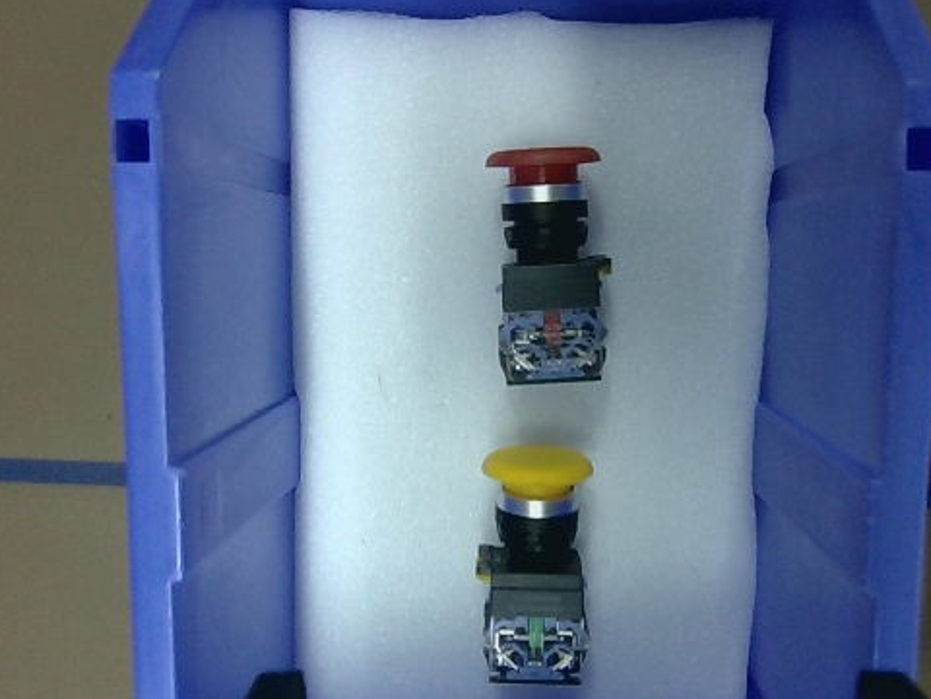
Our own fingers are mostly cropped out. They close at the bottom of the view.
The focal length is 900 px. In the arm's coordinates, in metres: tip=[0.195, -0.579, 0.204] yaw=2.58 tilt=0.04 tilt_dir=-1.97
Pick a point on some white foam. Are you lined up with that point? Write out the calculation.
White foam: pixel (404, 99)
Where the gripper would land: (562, 504)
Error right in the picture ≈ -0.053 m
Error up in the picture ≈ 0.140 m
Picture right, in the arm's axes = (cos(yaw), sin(yaw)) = (cos(2.58), sin(2.58)) = (-0.846, 0.533)
Picture up, in the arm's axes = (-sin(yaw), cos(yaw)) = (-0.533, -0.846)
Move = error right × picture right + error up × picture up = -0.053 × (-0.846, 0.533) + 0.140 × (-0.533, -0.846) = (-0.030, -0.147) m
New position = tip + move = (0.195, -0.579) + (-0.030, -0.147) = (0.165, -0.726) m
Length of the move = √((-0.030)² + (-0.147)²) = 0.150 m
Lined up (within 0.02 m)? 0.150 ≥ 0.02, so no
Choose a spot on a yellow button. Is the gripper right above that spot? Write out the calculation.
Yellow button: pixel (534, 472)
Where the gripper would land: (562, 504)
Error right in the picture ≈ -0.010 m
Error up in the picture ≈ 0.010 m
Picture right, in the arm's axes = (cos(yaw), sin(yaw)) = (cos(2.58), sin(2.58)) = (-0.846, 0.533)
Picture up, in the arm's axes = (-sin(yaw), cos(yaw)) = (-0.533, -0.846)
Move = error right × picture right + error up × picture up = -0.010 × (-0.846, 0.533) + 0.010 × (-0.533, -0.846) = (0.003, -0.014) m
New position = tip + move = (0.195, -0.579) + (0.003, -0.014) = (0.198, -0.593) m
Length of the move = √(0.003² + (-0.014)²) = 0.014 m
Lined up (within 0.02 m)? 0.014 < 0.02, so yes
